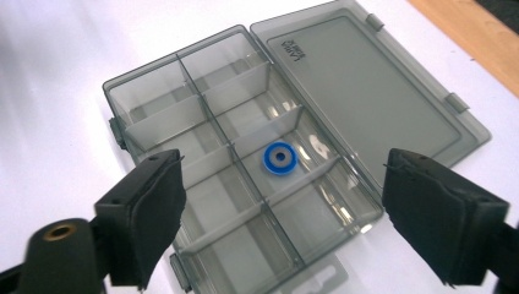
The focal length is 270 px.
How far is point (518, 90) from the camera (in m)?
0.278
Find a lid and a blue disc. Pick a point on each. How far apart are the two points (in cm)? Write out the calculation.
Lid: pixel (377, 99), depth ≈ 25.5 cm
Blue disc: pixel (279, 156), depth ≈ 22.5 cm
Difference across the image ≈ 11.0 cm
Depth difference = 25.5 - 22.5 = 3.0 cm
Total distance = sqrt(difference across the image^2 + depth difference^2) = sqrt(11.0^2 + 3.0^2) = 11.4 cm
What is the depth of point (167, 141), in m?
0.238
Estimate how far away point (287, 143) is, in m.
0.227
